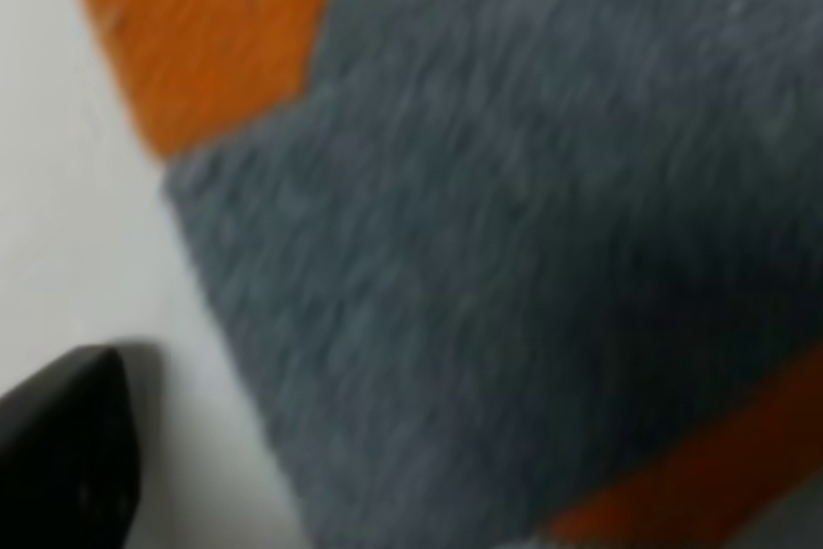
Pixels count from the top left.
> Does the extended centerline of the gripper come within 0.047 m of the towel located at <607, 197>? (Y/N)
Y
